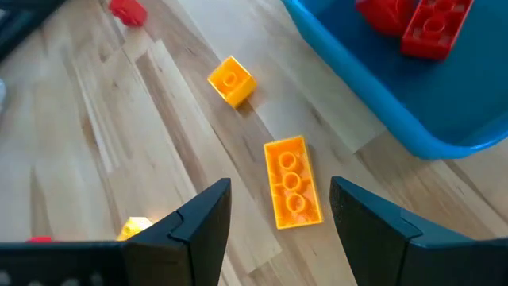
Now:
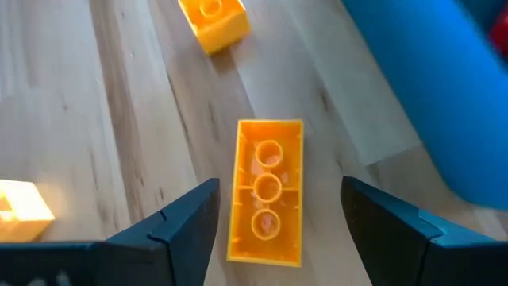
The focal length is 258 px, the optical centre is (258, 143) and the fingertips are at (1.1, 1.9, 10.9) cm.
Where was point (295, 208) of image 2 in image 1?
[310, 189]
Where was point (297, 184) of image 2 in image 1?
[309, 175]
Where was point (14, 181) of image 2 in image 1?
[136, 217]
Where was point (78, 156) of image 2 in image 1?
[169, 193]
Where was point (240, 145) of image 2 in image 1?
[268, 160]
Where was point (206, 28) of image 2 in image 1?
[230, 93]
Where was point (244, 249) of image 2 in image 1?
[286, 221]
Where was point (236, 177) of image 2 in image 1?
[271, 179]
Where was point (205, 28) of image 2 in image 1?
[229, 94]
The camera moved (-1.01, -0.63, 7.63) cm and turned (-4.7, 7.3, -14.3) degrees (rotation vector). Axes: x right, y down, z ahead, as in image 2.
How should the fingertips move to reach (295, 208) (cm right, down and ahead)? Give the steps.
Same point in image 1: (310, 189)
Lens distortion: small
With the camera's turn undone = (310, 189) rotated by (4.7, -7.3, 14.3) degrees = (266, 174)
Shift in y = 174 - 208 = -34 px
Pixels from centre = 174 - 143 = 31 px
Depth = (focal length × move down - pixels from centre × move ahead) / shift = (258 × (-0.63) - 31 × 7.63) / (-34) = (-162.54 - 236.53) / (-34) = -399.07 / (-34) = 11.7 cm
Right of the camera = (x - centre x) × depth / focal length = (295 - 258) × 11.7 / 258 = 1.7 cm
Down from the camera = (y - centre y) × depth / focal length = (208 - 143) × 11.7 / 258 = 2.9 cm
From the fingertips = (right, down, depth) - fingertips = (1.7, 2.9, 11.7) - (1.1, 1.9, 10.9) = (0.6, 1.0, 0.8) cm
If I closed now, would that point be between the fingertips? maybe
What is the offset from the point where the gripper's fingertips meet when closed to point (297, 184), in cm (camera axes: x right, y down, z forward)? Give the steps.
Same point in image 1: (309, 175)
Lens distortion: small
With the camera's turn undone = (309, 175) rotated by (4.7, -7.3, 14.3) degrees = (269, 161)
Shift in x = 269 - 297 = -28 px
Pixels from centre = 269 - 258 = 11 px
Depth = (focal length × move right - pixels from centre × move ahead) / shift = (258 × (-1.01) - 11 × 7.63) / (-28) = (-260.58 - 83.93) / (-28) = -344.51 / (-28) = 12.3 cm
Right of the camera = (x - centre x) × depth / focal length = (297 - 258) × 12.3 / 258 = 1.9 cm
Down from the camera = (y - centre y) × depth / focal length = (184 - 143) × 12.3 / 258 = 2.0 cm
From the fingertips = (right, down, depth) - fingertips = (1.9, 2.0, 12.3) - (1.1, 1.9, 10.9) = (0.8, 0.1, 1.4) cm
If I closed now, would that point be between the fingertips? maybe
